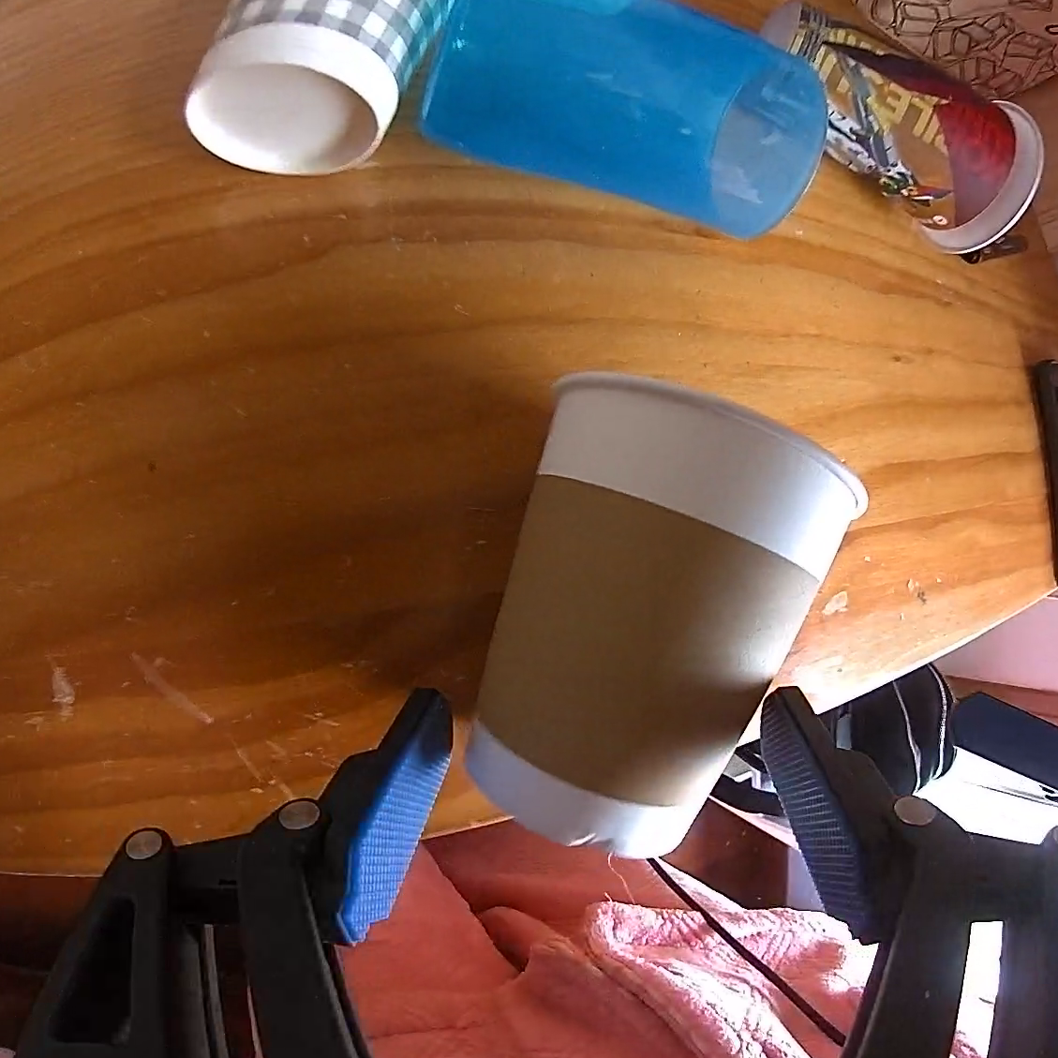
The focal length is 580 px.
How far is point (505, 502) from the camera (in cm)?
14.7
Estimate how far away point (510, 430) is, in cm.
14.7
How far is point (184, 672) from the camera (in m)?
0.11
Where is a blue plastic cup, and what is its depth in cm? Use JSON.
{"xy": [560, 73], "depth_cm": 10.5}
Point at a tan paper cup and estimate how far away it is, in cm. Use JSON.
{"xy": [685, 526], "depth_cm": 9.8}
